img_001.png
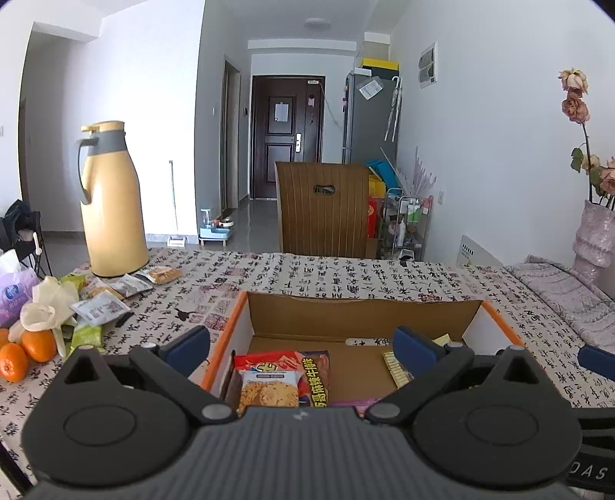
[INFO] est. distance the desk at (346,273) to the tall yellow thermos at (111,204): 48 cm
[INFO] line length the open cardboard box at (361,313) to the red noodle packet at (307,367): 11 cm
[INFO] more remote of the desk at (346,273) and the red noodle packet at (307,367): the desk
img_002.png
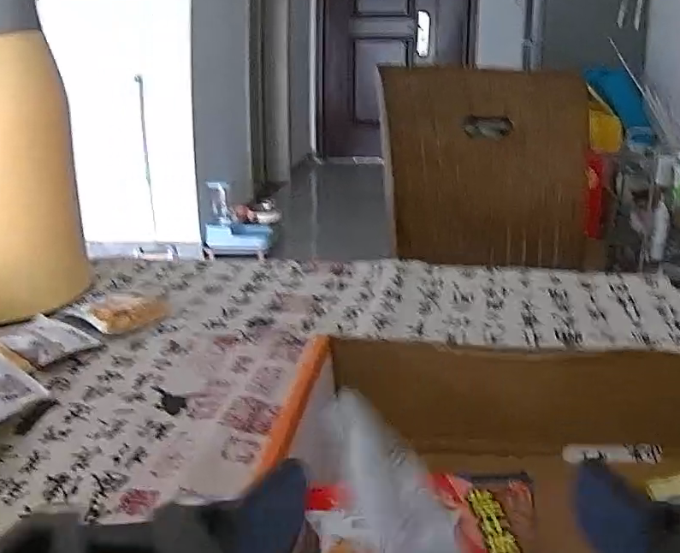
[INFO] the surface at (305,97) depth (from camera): 439 cm
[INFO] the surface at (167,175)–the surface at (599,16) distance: 207 cm
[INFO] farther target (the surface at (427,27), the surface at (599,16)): the surface at (427,27)
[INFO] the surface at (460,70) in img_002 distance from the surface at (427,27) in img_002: 362 cm
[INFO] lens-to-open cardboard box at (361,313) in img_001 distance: 35 cm
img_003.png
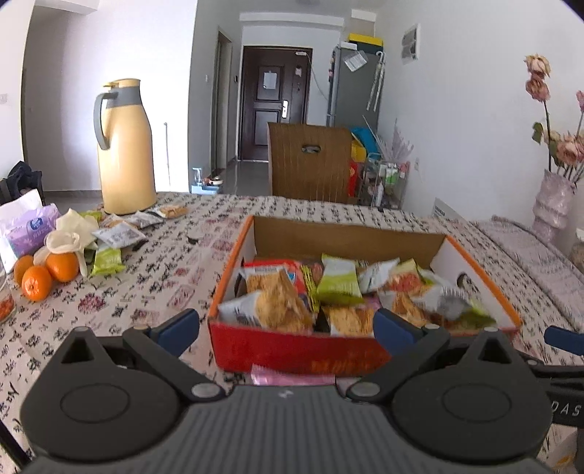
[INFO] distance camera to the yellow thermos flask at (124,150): 49 cm
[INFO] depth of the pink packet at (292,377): 22 cm
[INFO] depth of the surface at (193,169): 273 cm
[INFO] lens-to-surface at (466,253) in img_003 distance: 34 cm
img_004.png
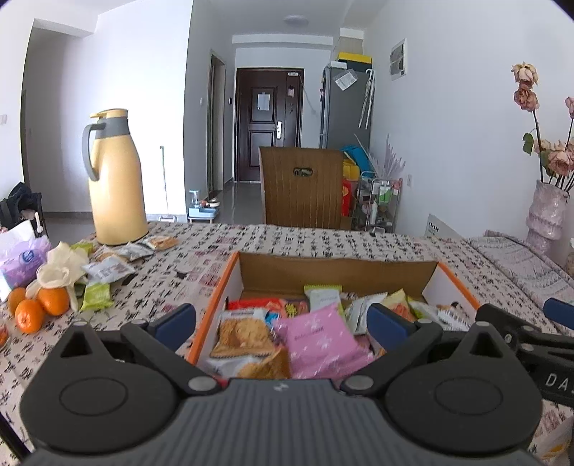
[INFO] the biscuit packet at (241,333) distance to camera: 27 cm
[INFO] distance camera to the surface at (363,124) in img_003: 276 cm
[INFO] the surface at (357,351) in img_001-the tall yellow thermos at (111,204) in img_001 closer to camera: the surface at (357,351) in img_001
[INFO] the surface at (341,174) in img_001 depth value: 114 cm
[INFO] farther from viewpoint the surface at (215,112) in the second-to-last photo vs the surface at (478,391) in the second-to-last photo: the surface at (215,112) in the second-to-last photo
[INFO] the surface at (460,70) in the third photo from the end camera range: 108 cm
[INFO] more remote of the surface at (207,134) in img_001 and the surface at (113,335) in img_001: the surface at (207,134) in img_001
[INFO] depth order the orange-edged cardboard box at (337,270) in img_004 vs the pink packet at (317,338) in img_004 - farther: the orange-edged cardboard box
